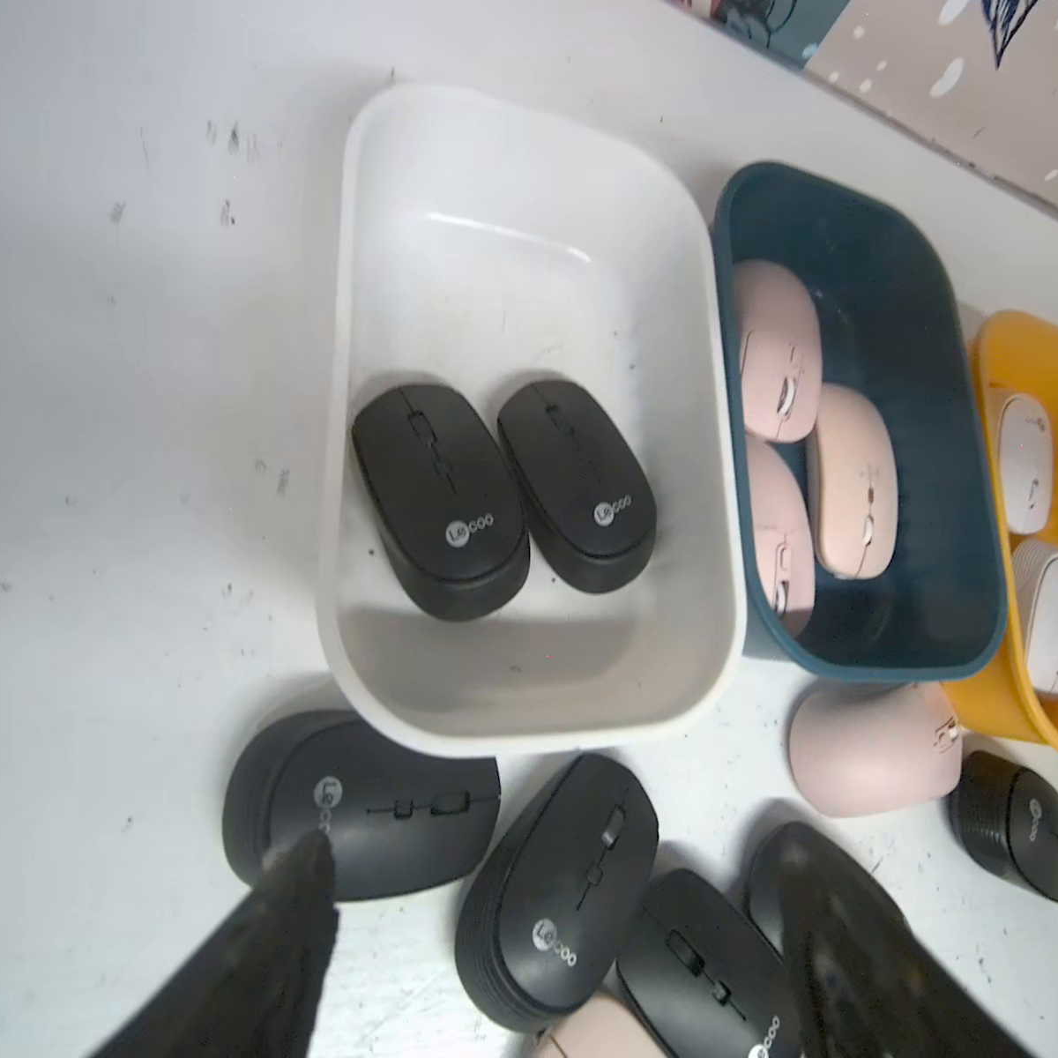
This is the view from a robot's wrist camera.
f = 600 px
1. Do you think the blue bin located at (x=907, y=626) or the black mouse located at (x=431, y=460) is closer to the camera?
black mouse
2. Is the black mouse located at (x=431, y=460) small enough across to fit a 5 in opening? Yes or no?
yes
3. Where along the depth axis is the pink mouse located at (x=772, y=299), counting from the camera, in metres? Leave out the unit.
0.328
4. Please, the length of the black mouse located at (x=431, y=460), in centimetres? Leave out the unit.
9.8
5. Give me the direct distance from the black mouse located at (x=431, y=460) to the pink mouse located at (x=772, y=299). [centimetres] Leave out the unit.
21.1
